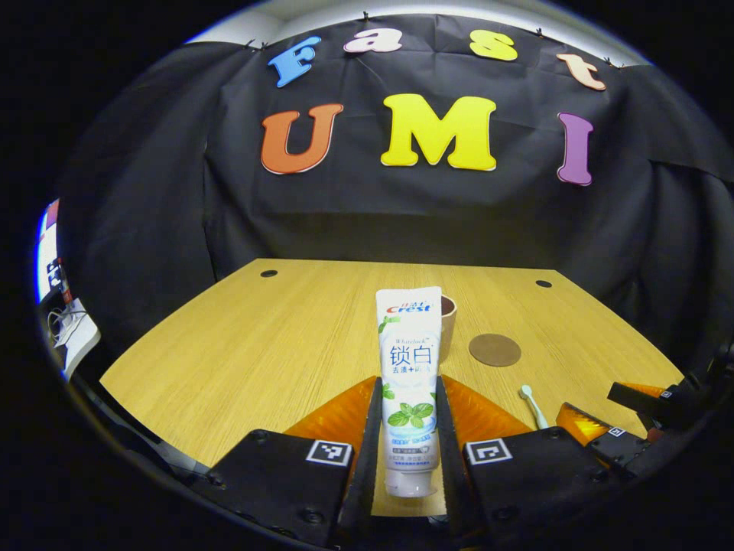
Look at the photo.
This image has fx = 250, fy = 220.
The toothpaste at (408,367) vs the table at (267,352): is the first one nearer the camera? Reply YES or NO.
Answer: YES
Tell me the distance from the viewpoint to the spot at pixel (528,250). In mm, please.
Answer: Somewhere near 657 millimeters.
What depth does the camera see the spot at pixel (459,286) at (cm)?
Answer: 56.8 centimeters or so.
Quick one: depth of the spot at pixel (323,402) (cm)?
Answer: Close to 26.5 centimeters.
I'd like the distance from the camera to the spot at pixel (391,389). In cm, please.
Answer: Roughly 10.6 centimeters from the viewpoint.
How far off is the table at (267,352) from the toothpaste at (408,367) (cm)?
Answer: They're about 31.9 centimeters apart.
